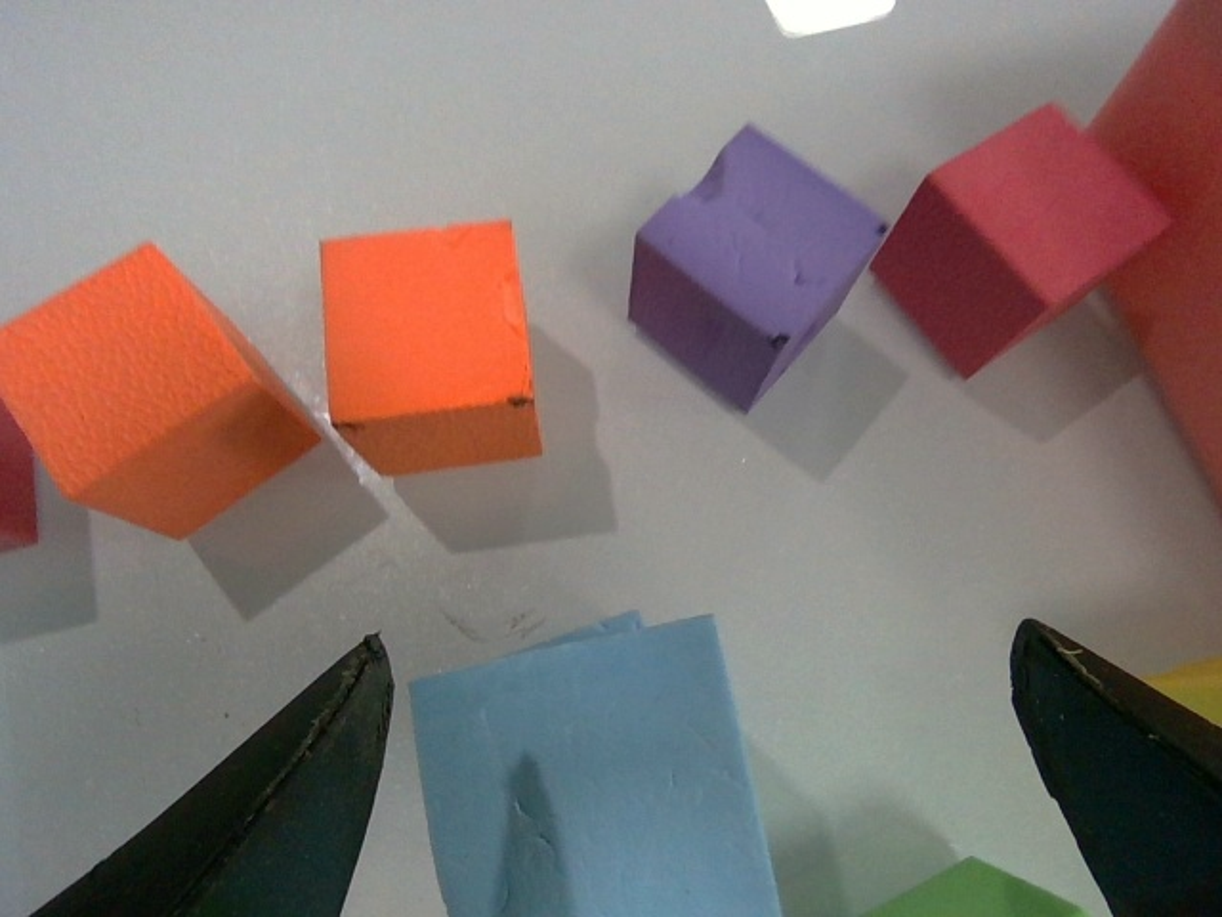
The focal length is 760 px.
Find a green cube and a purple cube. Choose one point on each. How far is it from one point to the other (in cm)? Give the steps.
Green cube: pixel (974, 889), depth ≈ 21.4 cm
Purple cube: pixel (745, 266), depth ≈ 22.9 cm
Difference across the image ≈ 19.1 cm
Depth difference = 22.9 - 21.4 = 1.5 cm
Distance = sqrt(difference across the image^2 + depth difference^2) = sqrt(19.1^2 + 1.5^2) = 19.2 cm
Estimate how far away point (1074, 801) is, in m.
0.088
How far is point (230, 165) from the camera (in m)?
0.292
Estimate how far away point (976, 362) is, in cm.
27.5
